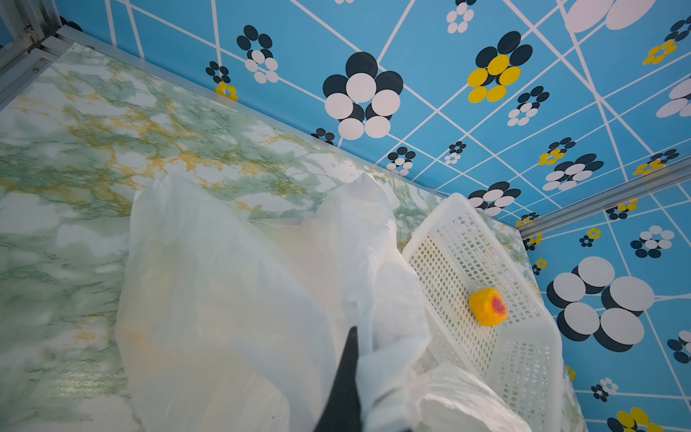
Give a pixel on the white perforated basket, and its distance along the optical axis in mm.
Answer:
(448,231), 535 mm

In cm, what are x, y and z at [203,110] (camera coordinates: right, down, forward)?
(-25.7, -13.8, 39.4)

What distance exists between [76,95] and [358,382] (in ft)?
1.542

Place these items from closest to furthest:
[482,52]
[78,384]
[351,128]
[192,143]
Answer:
[78,384]
[192,143]
[482,52]
[351,128]

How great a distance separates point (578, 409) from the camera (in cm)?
58.0

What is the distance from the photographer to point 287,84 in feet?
1.430

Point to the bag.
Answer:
(377, 359)

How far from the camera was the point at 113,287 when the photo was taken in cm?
25.5

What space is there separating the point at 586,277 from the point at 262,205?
34.68 inches

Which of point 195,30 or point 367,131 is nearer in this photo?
point 195,30

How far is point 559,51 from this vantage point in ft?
1.284

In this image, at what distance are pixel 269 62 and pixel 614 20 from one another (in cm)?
53.1

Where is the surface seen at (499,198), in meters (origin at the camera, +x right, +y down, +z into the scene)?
(0.416, -0.004, 0.724)

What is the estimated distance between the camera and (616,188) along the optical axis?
664 mm

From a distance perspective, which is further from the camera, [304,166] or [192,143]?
[304,166]

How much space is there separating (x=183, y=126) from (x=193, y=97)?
62mm

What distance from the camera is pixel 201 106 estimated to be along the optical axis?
1.294 feet

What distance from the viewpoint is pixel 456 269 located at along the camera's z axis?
21.58 inches

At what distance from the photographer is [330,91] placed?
0.447 metres
